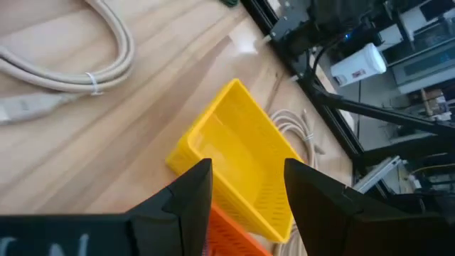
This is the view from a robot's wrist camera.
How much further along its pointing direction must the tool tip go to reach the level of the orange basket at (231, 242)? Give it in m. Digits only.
0.069

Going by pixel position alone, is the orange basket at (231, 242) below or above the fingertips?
below

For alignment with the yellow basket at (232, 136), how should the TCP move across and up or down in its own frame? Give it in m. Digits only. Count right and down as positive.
-0.006, 0.059

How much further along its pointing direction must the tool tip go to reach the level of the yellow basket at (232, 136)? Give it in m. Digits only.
0.196

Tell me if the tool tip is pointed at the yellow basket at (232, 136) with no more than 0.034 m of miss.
nope

